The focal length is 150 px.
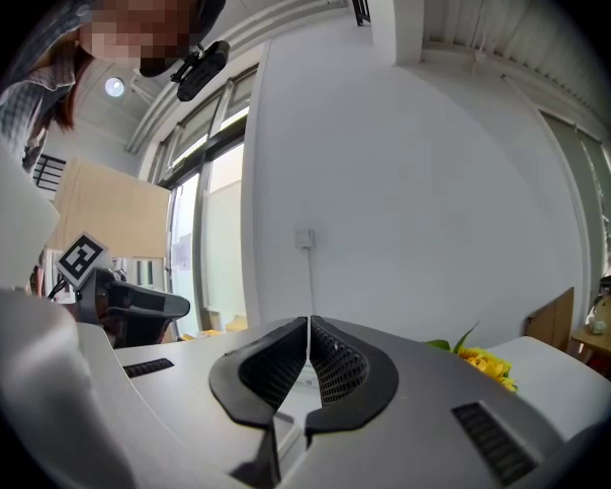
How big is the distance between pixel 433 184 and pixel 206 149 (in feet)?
7.455

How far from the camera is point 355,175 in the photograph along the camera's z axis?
644 millimetres

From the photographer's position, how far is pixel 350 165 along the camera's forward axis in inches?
25.82

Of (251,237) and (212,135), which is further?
(212,135)

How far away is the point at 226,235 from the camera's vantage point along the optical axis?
4.457 feet

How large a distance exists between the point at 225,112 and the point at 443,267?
3.027 meters

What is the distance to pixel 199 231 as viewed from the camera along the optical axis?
150.0cm

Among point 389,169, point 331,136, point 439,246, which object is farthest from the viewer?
point 331,136

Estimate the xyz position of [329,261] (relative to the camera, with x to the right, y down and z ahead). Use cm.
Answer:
(10.3, 7.4, 65.3)

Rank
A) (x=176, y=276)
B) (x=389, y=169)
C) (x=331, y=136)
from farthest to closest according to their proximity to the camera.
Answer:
1. (x=176, y=276)
2. (x=331, y=136)
3. (x=389, y=169)

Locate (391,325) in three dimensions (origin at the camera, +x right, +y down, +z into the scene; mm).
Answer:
(348, 328, 528)

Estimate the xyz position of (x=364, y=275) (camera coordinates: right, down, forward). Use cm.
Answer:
(24.1, 12.8, 59.4)

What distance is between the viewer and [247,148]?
899mm

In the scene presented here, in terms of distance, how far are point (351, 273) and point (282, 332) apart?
1.877 feet

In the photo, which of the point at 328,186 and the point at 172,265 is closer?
the point at 328,186

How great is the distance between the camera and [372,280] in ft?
1.905

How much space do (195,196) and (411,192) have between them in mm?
2028

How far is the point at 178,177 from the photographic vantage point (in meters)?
1.799

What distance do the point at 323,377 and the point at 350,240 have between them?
22.94 inches

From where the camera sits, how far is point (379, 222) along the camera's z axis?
59.2 centimetres

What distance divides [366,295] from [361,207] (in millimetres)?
370

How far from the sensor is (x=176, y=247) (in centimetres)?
169.5

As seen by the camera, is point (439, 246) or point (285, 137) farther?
point (285, 137)
